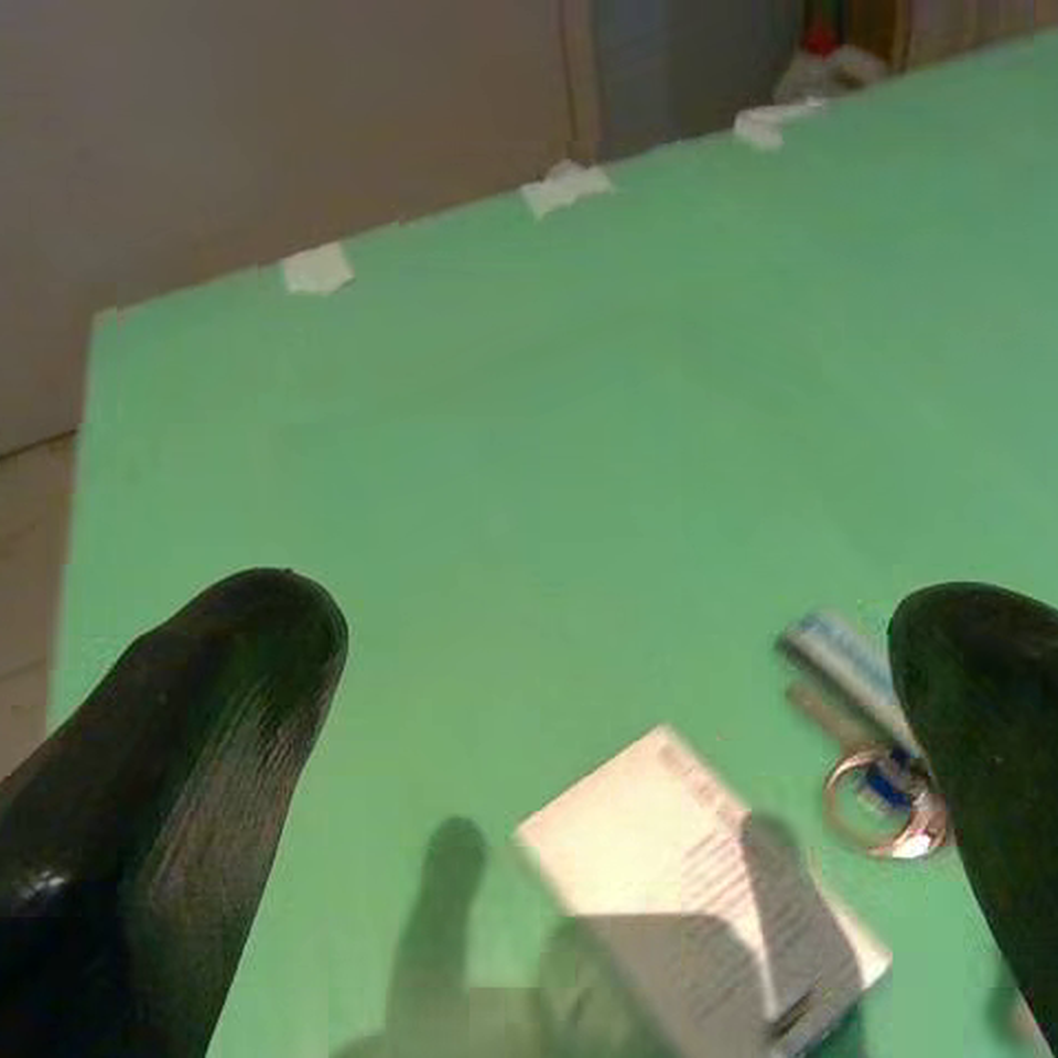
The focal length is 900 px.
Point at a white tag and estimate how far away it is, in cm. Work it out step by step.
Pixel: (695, 873)
Edge pixels: (617, 977), (788, 834)
Apparent size = sqrt((788 - 617)^2 + (977 - 834)^2) = 223 px
True size ≈ 5.4 cm
Depth = focal length * true size / apparent size = 900 * 5.4 / 223 = 21.8 cm
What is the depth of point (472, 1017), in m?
0.205
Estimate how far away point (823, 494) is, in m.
0.295
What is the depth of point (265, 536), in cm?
32.5
